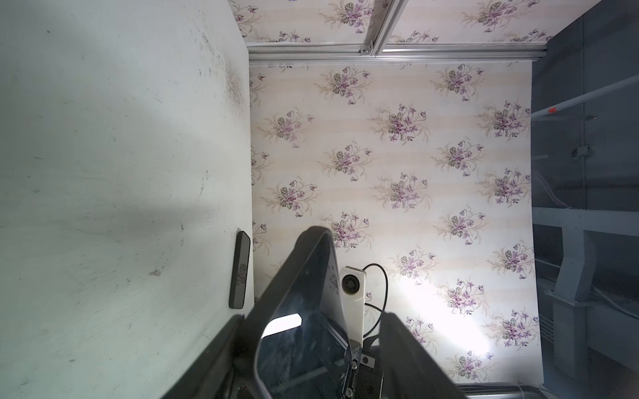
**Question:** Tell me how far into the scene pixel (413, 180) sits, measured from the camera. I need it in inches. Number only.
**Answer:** 29.6

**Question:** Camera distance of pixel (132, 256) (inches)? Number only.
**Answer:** 8.0

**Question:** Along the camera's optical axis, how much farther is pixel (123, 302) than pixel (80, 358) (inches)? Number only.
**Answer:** 1.4

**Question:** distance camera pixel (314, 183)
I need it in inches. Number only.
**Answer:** 29.0

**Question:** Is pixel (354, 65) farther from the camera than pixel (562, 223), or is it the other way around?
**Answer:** pixel (562, 223)

